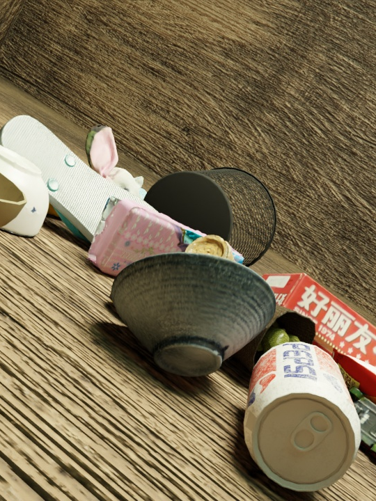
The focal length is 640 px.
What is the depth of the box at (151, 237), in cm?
76.7
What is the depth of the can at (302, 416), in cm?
47.8
